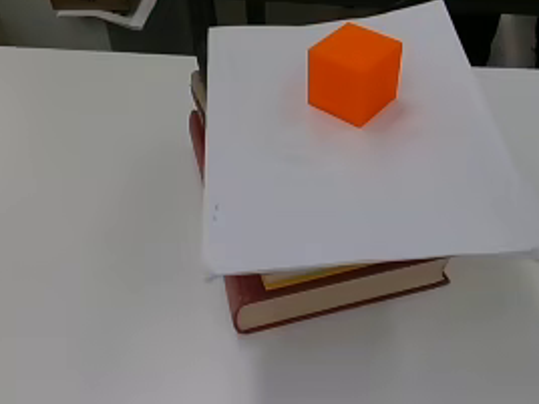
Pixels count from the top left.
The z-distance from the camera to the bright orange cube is 43 cm.
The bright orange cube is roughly 7 cm across.
